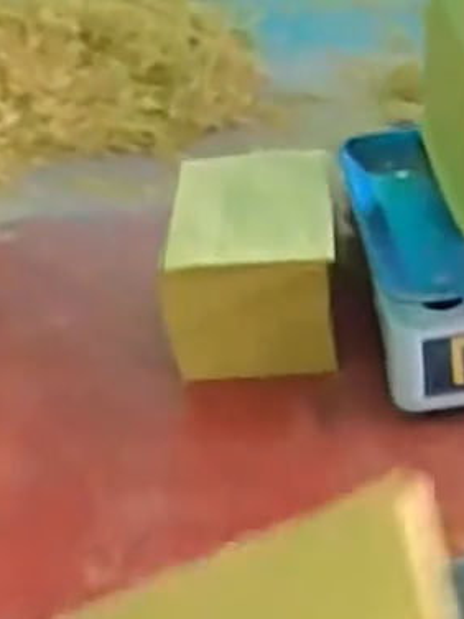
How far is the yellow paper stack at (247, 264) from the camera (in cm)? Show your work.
Opposite edges: (249, 152), (247, 378)
Physical size ≈ 17.4 cm
Apparent size = √((249 - 247)² + (378 - 152)²) = 226 px
Focal length ≈ 1060 px
Distance from the camera = focal length × physical size / apparent size = 1060 × 17.4 / 226 = 81.6 cm
